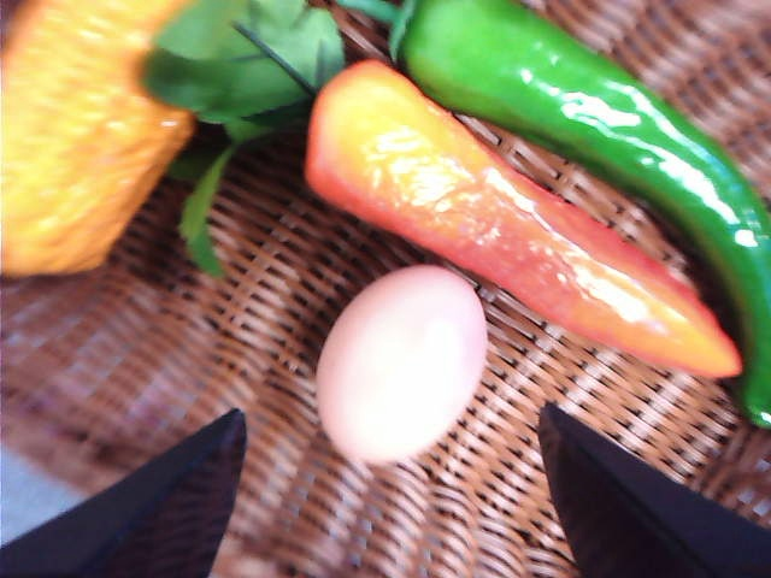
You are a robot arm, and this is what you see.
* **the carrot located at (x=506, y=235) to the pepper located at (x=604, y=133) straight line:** 0.035 metres.
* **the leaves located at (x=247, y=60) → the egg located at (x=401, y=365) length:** 0.086 metres.
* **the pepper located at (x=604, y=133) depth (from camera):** 0.137 metres.
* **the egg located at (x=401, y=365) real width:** 0.043 metres.
